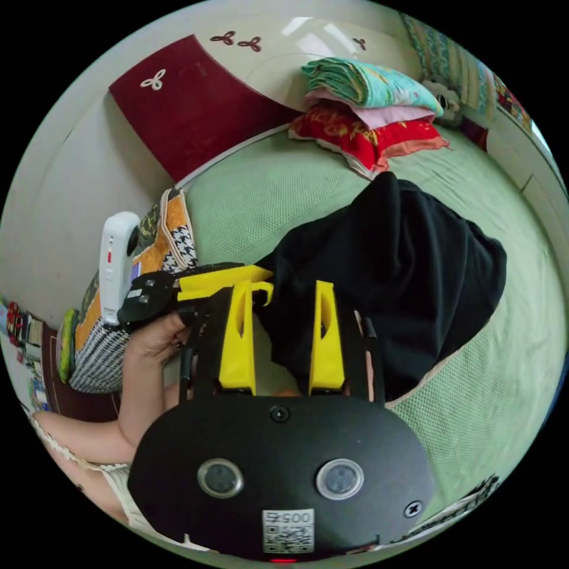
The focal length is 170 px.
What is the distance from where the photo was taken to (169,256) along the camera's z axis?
45.4 cm

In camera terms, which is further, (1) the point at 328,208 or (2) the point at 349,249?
(1) the point at 328,208

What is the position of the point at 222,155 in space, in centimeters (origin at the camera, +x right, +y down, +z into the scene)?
(-28.4, -59.8, 57.9)

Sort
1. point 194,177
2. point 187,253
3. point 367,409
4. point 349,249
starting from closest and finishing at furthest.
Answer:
point 367,409
point 349,249
point 187,253
point 194,177

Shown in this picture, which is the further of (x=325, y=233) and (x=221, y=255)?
(x=221, y=255)

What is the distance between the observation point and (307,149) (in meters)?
0.52

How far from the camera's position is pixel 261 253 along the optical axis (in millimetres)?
403

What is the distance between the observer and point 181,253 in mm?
466

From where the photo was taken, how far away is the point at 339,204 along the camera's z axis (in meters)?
0.40

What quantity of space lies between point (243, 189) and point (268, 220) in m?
0.20

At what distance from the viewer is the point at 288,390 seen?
291mm

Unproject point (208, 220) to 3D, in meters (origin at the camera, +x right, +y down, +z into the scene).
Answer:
(-0.253, -0.224, 0.491)

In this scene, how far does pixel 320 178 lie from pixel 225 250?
0.37 m

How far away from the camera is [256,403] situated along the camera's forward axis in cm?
4.8

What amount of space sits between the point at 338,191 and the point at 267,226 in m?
0.23

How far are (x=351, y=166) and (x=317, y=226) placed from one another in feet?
1.21

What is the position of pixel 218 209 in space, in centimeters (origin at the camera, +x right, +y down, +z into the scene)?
(-22.4, -26.2, 49.5)

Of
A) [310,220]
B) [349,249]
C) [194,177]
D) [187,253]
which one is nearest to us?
[349,249]

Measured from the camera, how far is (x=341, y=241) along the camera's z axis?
0.813 feet

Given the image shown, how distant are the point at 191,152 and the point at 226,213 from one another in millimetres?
416

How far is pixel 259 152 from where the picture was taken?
0.56 meters

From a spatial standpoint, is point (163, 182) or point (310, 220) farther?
point (163, 182)

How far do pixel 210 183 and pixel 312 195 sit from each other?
437 mm
